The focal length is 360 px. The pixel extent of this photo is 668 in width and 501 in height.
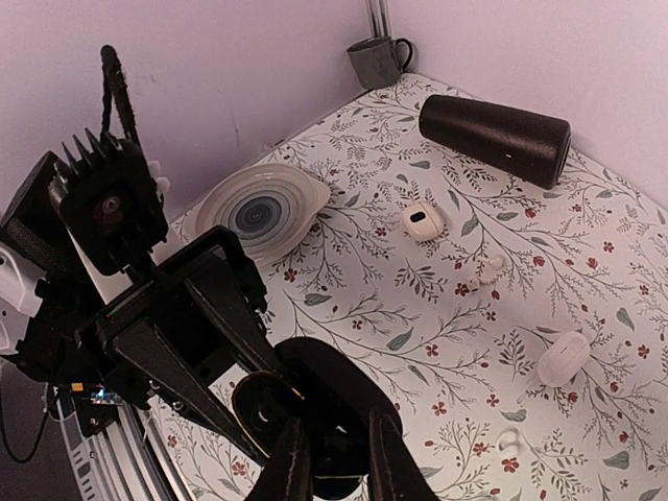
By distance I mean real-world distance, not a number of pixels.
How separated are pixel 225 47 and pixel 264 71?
0.293ft

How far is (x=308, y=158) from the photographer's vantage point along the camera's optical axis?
564mm

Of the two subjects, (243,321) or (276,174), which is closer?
(243,321)

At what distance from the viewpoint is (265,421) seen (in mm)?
103

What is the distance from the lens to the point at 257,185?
53.4cm

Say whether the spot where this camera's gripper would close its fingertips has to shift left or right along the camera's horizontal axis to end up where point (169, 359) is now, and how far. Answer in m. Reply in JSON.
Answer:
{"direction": "left", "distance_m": 0.067}

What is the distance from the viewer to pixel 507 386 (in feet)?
1.016

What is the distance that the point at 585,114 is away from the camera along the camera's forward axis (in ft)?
1.353

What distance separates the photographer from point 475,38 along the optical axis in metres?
0.491

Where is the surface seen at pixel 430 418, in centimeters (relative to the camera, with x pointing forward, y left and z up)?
(31.1, -9.3, -16.5)

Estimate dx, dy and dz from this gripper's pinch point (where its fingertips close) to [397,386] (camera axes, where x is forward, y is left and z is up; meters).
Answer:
(0.243, -0.061, -0.087)

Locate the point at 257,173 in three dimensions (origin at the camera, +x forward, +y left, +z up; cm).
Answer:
(54.3, 12.2, 11.7)

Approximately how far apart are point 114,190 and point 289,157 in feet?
1.610

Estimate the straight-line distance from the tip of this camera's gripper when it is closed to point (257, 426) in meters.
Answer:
0.028

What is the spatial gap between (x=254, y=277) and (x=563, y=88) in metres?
0.512

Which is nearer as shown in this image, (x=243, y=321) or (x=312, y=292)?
(x=243, y=321)

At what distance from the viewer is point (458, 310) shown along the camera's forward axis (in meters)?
0.368

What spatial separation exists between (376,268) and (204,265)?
11.26 inches

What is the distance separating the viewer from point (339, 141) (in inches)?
22.53

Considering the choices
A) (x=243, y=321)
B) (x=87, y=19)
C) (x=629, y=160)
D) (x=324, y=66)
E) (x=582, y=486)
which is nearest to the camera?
(x=243, y=321)

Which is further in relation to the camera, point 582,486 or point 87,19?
point 87,19

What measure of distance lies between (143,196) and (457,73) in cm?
62.7

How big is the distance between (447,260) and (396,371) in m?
0.145

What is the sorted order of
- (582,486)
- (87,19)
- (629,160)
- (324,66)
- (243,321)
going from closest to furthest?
(243,321)
(582,486)
(87,19)
(629,160)
(324,66)

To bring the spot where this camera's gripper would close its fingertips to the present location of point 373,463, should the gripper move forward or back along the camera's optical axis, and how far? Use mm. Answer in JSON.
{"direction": "back", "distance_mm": 26}

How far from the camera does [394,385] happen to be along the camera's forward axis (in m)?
0.338

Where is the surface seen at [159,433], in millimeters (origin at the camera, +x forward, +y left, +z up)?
(349, 209, -220)
